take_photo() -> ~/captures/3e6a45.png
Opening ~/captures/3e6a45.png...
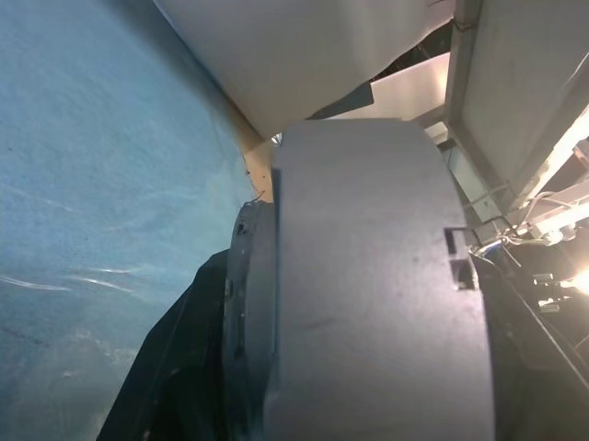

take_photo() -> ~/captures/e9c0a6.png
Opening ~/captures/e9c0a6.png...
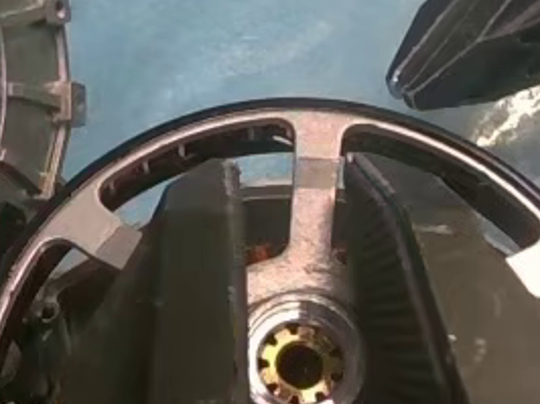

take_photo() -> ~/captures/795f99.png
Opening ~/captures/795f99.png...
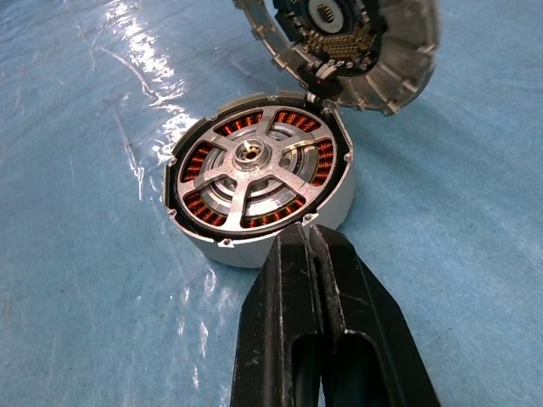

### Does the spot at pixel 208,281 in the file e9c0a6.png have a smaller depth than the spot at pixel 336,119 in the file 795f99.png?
Yes.

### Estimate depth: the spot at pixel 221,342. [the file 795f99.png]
14.4 cm.

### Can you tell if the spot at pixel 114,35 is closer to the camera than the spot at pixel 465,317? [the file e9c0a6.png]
No.

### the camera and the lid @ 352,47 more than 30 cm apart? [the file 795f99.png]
No.

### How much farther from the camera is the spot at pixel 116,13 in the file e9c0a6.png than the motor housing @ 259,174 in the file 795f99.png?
7.7 cm.

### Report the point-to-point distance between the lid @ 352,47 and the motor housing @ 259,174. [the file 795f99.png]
6.8 cm.

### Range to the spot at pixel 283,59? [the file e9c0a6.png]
22.4 cm.

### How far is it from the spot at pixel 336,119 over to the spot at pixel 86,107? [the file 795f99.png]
22.3 cm.

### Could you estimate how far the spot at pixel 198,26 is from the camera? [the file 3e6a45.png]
46.8 cm.

